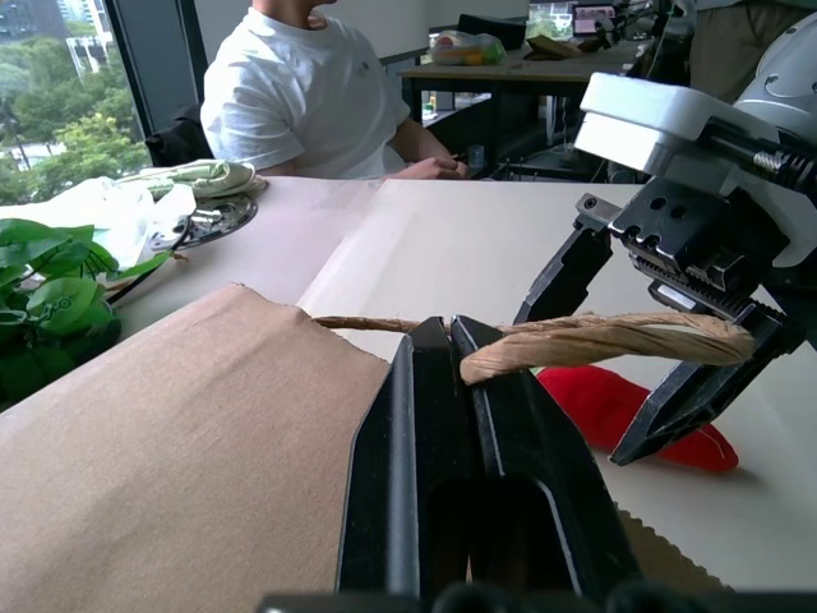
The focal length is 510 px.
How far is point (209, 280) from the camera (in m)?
0.494
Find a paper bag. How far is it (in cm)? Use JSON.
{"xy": [174, 473], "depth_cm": 15.0}
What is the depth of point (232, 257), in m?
0.530
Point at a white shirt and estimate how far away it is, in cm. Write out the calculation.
Pixel: (290, 92)
Edges: (206, 84), (408, 107)
Size in the image = √((408 − 206)² + (107 − 84)²) = 203 px
Actual size ≈ 37.5 cm
Distance from the camera = focal length × actual size / size in the image = 510 × 37.5 / 203 = 94.2 cm
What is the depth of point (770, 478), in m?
0.240
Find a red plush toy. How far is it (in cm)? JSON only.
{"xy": [600, 399], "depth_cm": 24.0}
